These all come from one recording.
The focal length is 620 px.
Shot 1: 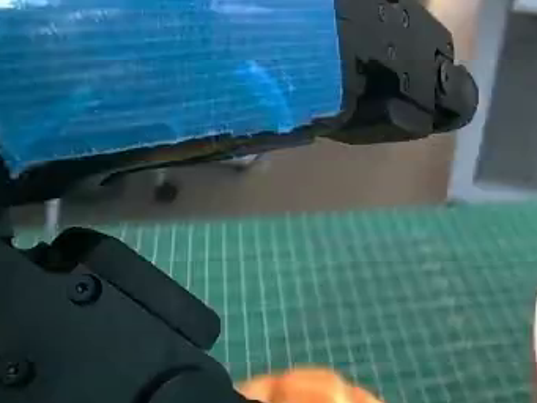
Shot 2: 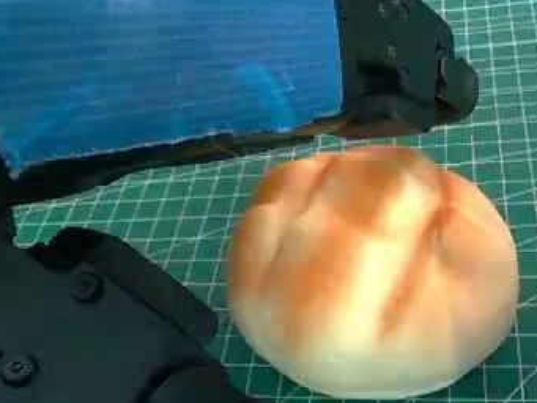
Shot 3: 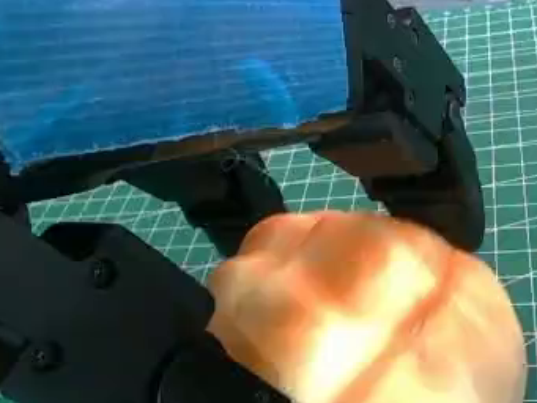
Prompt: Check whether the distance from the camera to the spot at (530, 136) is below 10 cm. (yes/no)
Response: No

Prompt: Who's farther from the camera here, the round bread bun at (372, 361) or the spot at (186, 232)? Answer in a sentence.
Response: The spot at (186, 232) is deeper.

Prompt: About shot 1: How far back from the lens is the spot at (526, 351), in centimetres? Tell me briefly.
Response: Around 28.4 cm.

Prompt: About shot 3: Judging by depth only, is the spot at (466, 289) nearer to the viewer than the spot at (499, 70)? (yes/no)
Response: Yes

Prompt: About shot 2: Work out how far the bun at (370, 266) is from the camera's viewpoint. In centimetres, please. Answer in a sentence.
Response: Its depth is about 14.3 cm.

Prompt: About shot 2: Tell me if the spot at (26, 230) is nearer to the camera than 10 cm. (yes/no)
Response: No

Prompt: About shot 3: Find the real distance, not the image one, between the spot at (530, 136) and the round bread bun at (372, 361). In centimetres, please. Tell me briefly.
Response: Somewhere around 12.5 cm.

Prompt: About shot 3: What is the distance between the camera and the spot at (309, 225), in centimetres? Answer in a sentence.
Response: It's roughly 13.4 cm from the lens.

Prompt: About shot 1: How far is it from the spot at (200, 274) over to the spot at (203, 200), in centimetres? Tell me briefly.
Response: Around 117.6 cm.

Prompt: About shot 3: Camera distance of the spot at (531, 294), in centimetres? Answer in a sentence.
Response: That's 16.2 cm.

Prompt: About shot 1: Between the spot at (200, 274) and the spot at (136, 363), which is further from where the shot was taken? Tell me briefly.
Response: the spot at (200, 274)

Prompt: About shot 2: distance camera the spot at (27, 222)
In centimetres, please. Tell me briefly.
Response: Maybe 25.3 cm.

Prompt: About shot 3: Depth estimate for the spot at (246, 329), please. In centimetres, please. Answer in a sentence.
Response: I'd say 12.3 cm.

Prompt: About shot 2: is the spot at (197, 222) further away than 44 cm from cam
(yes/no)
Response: No

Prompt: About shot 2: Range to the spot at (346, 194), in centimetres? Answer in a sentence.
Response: The camera is 15.7 cm from the spot at (346, 194).

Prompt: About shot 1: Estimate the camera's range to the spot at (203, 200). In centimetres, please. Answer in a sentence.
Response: That's 151.1 cm.

